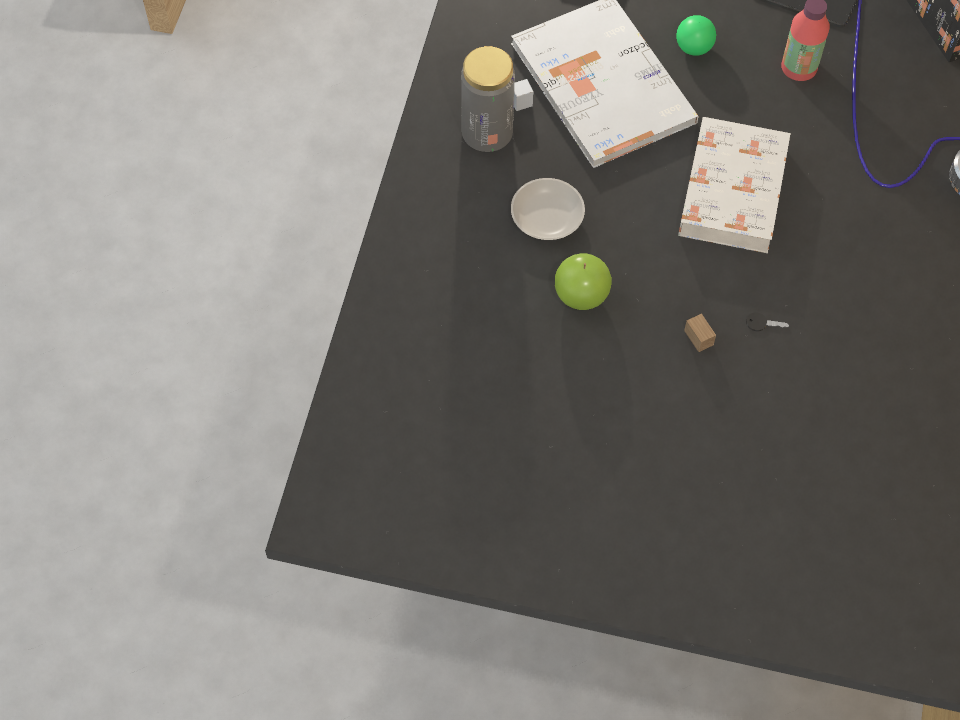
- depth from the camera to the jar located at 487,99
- about 2.22 meters
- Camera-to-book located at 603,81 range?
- about 2.37 meters
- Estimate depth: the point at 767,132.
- about 2.31 meters
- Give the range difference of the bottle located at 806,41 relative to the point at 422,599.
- about -0.47 meters
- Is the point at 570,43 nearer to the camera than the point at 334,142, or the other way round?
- the point at 570,43
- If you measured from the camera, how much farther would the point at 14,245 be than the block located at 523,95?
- about 0.77 meters
